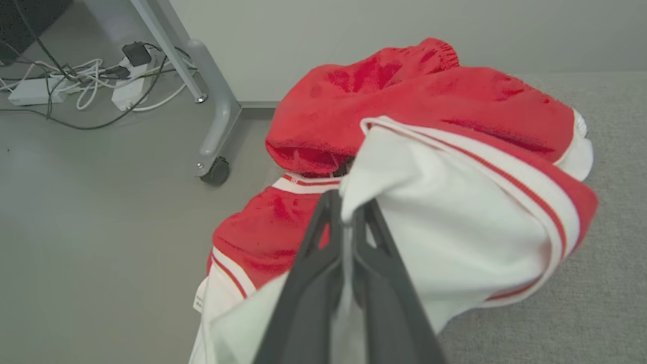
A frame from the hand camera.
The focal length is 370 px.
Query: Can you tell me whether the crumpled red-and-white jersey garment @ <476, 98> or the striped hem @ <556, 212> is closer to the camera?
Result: The striped hem, I think.
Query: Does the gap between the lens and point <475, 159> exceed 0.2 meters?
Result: no
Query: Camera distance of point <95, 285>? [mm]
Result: It's roughly 768 millimeters from the lens.
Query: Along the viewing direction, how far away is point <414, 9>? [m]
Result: Approximately 0.570 meters.
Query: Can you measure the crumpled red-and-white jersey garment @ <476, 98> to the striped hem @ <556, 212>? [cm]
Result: Around 12.5 centimeters, point to point.
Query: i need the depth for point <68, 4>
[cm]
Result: The depth is 140.9 centimeters.
